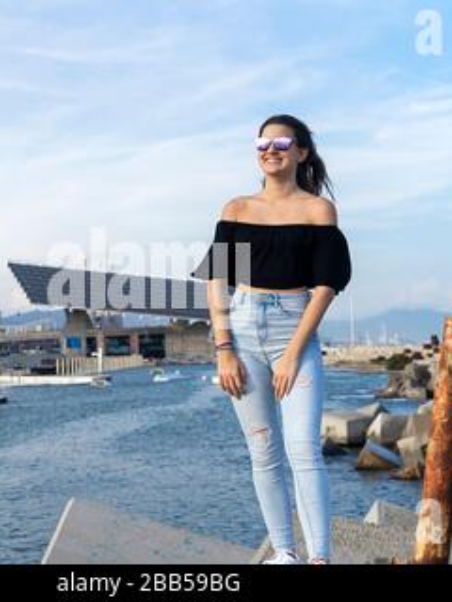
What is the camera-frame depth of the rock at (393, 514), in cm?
707.4
